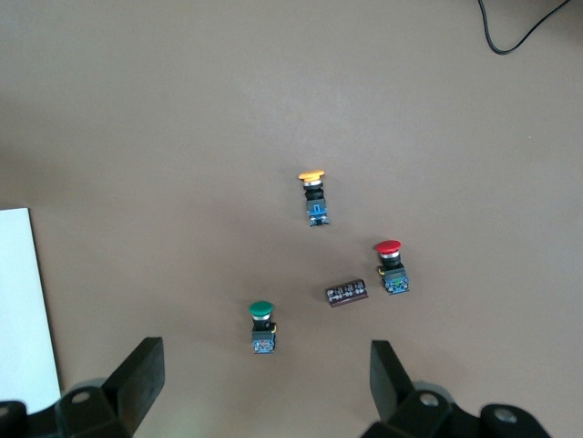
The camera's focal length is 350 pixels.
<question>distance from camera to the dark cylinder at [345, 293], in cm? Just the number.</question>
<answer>54.9</answer>
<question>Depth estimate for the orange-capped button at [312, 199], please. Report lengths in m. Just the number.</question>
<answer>0.528</answer>
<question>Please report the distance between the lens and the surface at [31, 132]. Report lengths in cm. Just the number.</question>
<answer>56.7</answer>
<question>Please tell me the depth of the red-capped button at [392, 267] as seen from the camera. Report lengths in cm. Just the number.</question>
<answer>54.3</answer>
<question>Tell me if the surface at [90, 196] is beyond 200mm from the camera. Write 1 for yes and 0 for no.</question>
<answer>1</answer>
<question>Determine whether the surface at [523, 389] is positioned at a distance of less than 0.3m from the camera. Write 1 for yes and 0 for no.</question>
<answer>0</answer>
